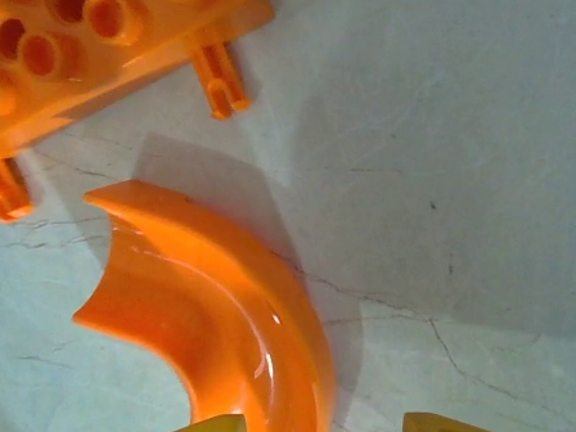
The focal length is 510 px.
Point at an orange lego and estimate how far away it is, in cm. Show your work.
Location: (190, 288)
Edge pixels: (179, 374), (279, 260)
Size in the image = sqrt((279 - 179)^2 + (374 - 260)^2) = 152 px
Actual size: about 3.5 cm
Distance = focal length * actual size / size in the image = 510 * 3.5 / 152 = 11.7 cm
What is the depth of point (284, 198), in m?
0.12
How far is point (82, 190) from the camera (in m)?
0.13
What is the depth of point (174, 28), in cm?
9.1
